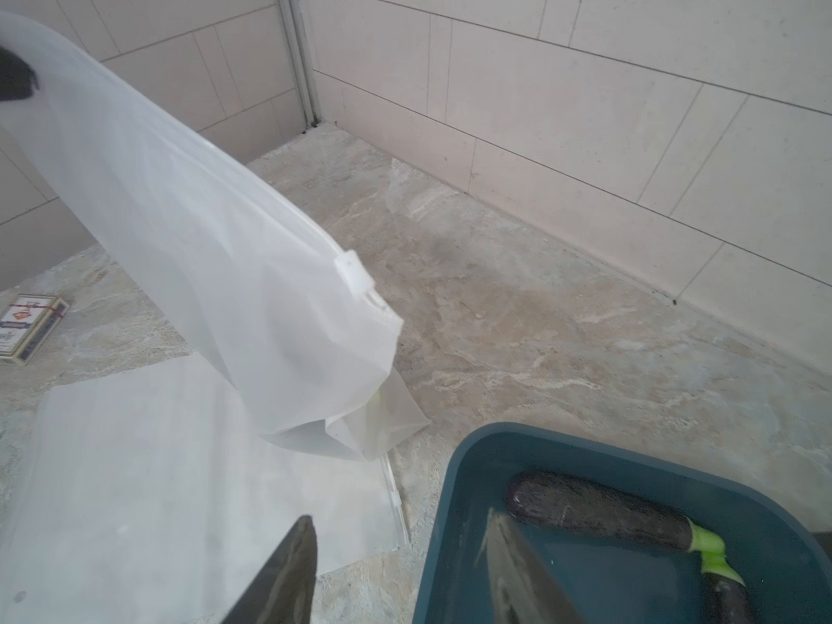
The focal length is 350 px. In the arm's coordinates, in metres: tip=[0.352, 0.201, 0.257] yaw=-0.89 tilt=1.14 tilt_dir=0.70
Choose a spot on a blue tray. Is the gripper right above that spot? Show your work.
Blue tray: at (613, 588)
Spot straight below the gripper: (411, 597)
Offset right in the picture: about 0.161 m
Offset up in the picture: about 0.006 m
Picture right, in the arm's axes = (cos(yaw), sin(yaw)) = (cos(-0.89), sin(-0.89)) = (0.629, -0.777)
Picture up, in the arm's axes = (-sin(yaw), cos(yaw)) = (0.777, 0.629)
Move = offset right * picture right + offset up * picture up = 0.161 * (0.629, -0.777) + 0.006 * (0.777, 0.629) = (0.106, -0.121) m
New position = tip + move = (0.352, 0.201) + (0.106, -0.121) = (0.458, 0.080) m
Length of the move = sqrt(0.106^2 + (-0.121)^2) = 0.161 m
Lined up (within 0.02 m)? 0.161 >= 0.02, so no
